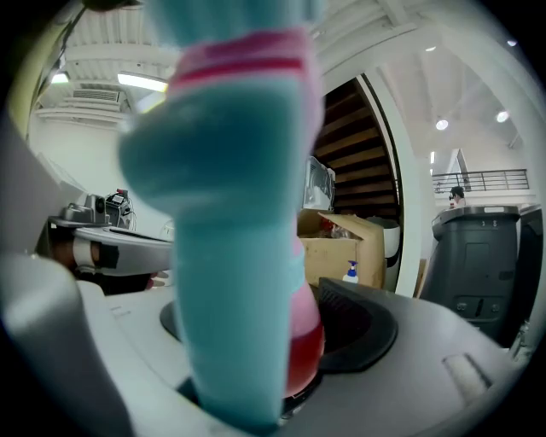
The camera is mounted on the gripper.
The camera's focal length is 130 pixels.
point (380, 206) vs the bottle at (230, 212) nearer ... the bottle at (230, 212)
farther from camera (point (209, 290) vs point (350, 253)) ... point (350, 253)
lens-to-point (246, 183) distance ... 0.047 meters
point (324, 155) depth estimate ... 1.864 meters
